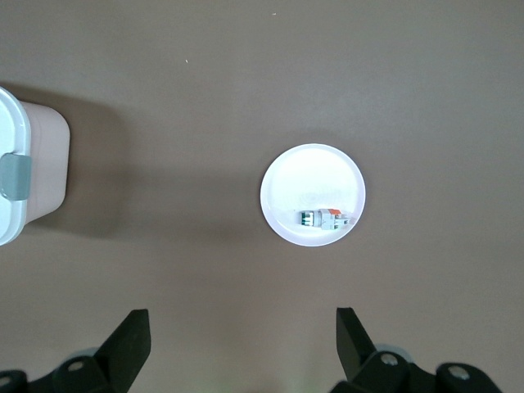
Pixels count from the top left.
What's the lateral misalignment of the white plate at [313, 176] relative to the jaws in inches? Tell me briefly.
4.1 inches right.
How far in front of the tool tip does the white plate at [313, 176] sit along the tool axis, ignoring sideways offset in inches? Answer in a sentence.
It's 16.3 inches.
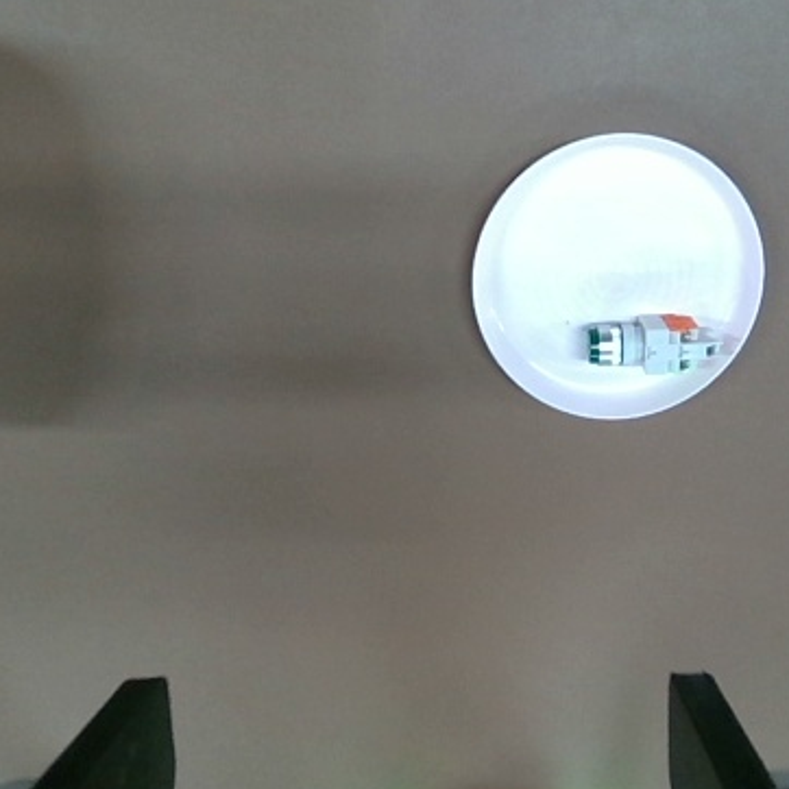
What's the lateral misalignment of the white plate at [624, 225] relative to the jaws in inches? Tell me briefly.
4.3 inches right.
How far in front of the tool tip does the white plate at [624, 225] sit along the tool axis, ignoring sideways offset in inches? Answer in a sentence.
It's 15.4 inches.
